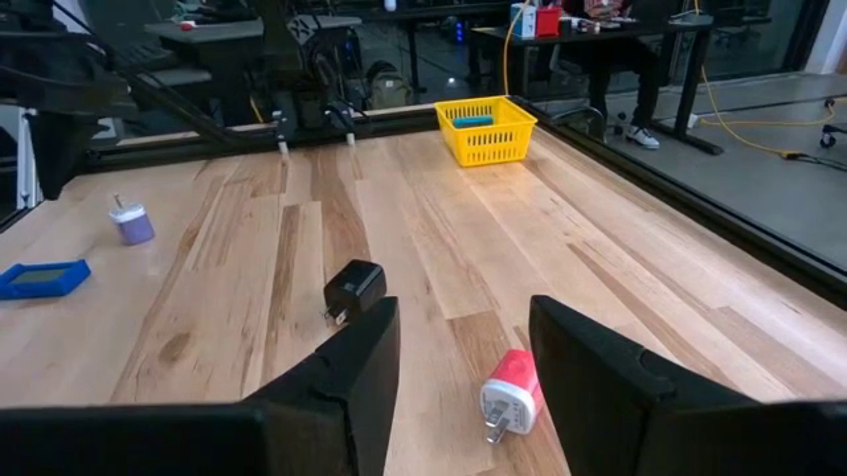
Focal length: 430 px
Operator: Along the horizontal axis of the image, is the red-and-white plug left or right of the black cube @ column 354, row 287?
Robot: right
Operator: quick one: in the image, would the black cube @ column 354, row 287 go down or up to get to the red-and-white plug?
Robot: down
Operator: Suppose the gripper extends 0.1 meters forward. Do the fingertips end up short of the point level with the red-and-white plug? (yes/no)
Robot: no
